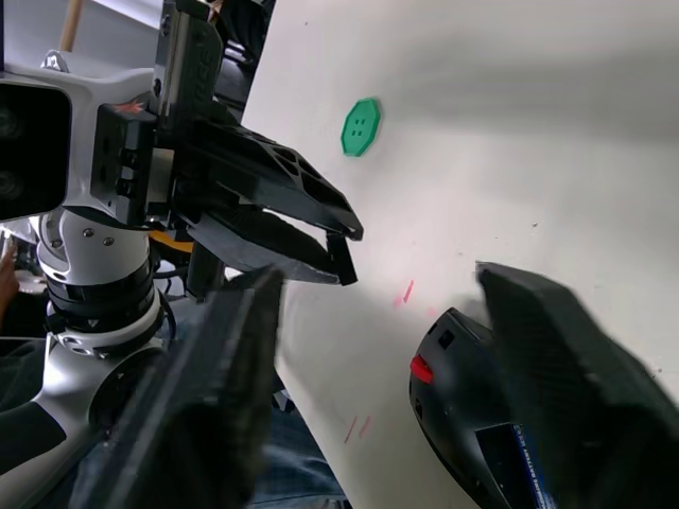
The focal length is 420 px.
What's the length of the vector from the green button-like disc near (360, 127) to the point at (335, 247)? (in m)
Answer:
0.222 m.
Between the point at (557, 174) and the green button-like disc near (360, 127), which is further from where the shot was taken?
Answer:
The green button-like disc near (360, 127).
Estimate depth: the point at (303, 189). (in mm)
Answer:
126 mm.
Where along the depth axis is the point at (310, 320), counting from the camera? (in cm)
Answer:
33.1 cm.
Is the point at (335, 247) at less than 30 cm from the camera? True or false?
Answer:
True.
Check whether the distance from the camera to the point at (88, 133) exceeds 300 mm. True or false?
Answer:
False.
